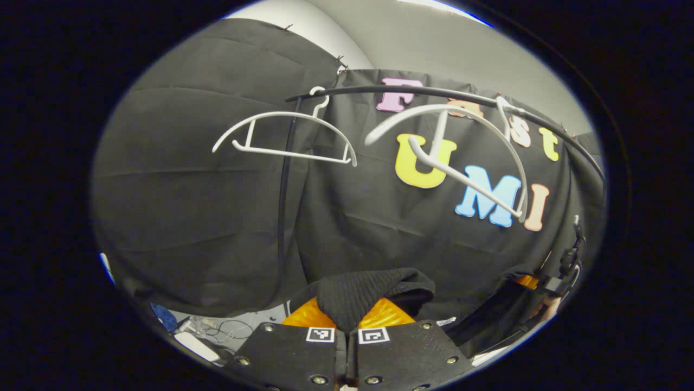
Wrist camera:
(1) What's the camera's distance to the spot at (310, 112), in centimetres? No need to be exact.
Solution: 104 centimetres
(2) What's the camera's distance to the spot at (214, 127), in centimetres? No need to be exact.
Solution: 55 centimetres
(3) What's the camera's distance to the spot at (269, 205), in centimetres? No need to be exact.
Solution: 92 centimetres
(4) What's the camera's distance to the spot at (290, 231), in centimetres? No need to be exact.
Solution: 108 centimetres
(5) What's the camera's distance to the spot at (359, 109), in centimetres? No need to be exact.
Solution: 107 centimetres
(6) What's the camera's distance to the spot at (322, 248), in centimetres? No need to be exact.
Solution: 106 centimetres
